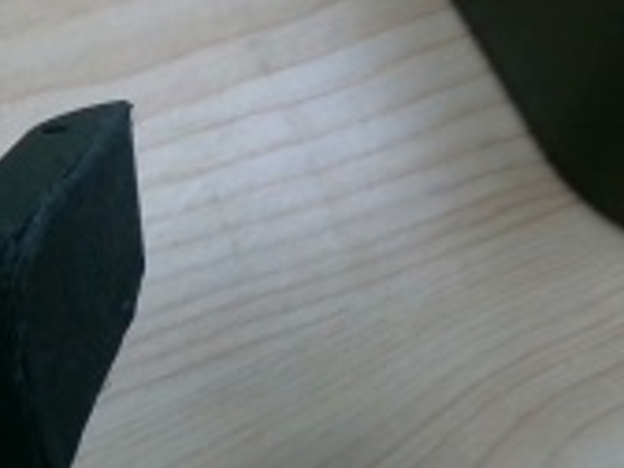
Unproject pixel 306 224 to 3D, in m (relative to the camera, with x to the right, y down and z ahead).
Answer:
(-0.001, -0.002, 0.161)

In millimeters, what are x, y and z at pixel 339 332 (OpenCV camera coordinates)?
(5, 18, 152)

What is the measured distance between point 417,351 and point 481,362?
0.039 ft

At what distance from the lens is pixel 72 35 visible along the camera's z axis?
6.99 inches

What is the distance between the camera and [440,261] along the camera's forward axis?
0.521 ft

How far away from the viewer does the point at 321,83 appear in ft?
0.573

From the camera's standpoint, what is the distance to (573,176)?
6.45 inches

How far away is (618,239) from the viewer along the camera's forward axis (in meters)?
0.162

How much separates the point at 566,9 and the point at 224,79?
7.3cm

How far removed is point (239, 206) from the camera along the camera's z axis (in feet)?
0.532

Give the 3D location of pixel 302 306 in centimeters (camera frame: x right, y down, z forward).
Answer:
(-0.2, 1.3, 15.4)

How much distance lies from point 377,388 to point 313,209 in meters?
0.037

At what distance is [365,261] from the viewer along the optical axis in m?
0.158

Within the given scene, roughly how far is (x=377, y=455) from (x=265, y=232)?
4.7 centimetres

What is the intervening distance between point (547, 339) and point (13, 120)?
0.381 ft

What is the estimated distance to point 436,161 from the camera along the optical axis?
168mm

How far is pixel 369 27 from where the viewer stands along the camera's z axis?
0.182 meters
